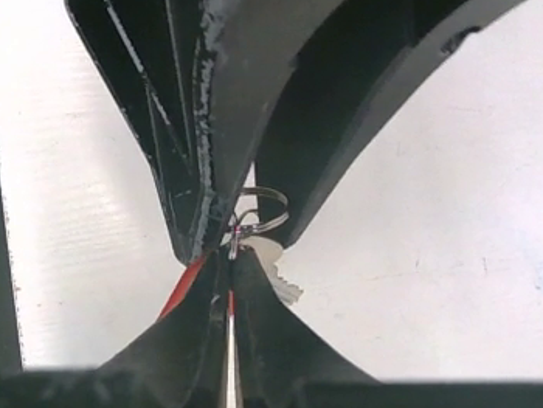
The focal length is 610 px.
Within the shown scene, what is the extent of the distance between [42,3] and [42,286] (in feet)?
0.512

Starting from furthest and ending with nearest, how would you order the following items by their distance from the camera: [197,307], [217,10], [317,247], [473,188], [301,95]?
1. [473,188]
2. [317,247]
3. [301,95]
4. [197,307]
5. [217,10]

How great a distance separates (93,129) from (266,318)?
0.835ft

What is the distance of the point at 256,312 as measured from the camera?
0.102 meters

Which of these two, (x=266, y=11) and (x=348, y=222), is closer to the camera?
(x=266, y=11)

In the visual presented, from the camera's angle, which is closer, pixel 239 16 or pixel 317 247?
pixel 239 16

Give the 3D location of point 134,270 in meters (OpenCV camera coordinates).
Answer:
(-0.075, 0.036, 0.325)

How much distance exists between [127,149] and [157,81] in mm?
206

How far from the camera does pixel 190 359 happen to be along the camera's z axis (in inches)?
3.24

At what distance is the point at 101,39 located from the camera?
14.0 cm

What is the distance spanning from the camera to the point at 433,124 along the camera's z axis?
372 millimetres

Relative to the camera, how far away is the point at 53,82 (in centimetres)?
32.5

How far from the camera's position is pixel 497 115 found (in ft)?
1.252

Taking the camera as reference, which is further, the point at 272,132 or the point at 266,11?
the point at 272,132

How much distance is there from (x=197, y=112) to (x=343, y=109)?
0.124 feet

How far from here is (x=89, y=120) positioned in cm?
32.8

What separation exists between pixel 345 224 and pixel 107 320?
14.3cm

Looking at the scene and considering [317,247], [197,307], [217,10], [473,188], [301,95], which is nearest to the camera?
[217,10]

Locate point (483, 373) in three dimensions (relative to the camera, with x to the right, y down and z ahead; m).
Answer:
(0.124, 0.099, 0.362)

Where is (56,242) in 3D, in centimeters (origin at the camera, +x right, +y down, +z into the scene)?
(-11.5, 2.1, 31.7)

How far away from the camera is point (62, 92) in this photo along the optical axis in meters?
0.326

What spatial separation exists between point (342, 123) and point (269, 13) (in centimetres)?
5.3

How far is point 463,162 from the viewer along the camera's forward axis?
373 millimetres
